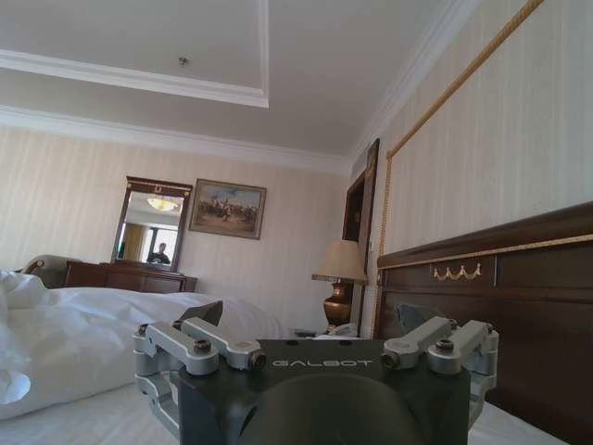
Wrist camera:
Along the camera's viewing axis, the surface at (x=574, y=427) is 80.3 centimeters out.
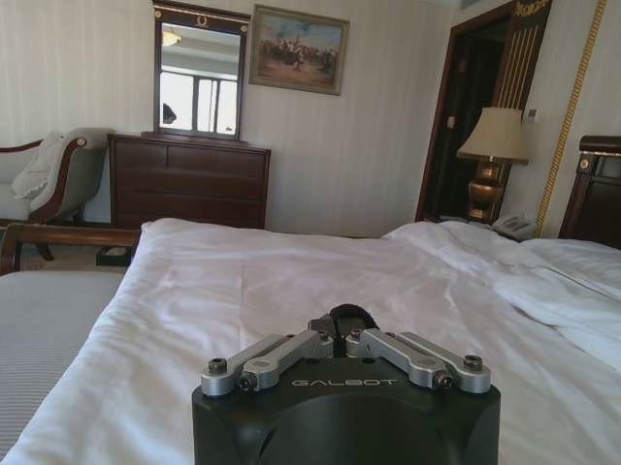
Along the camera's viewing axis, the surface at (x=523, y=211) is 245.3 centimeters out.
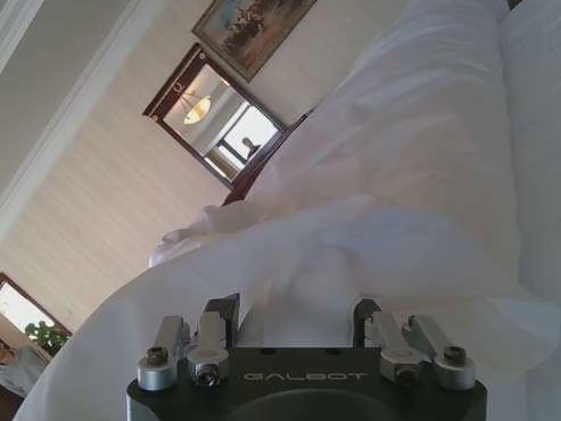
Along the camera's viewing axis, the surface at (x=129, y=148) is 384.5 centimeters out.
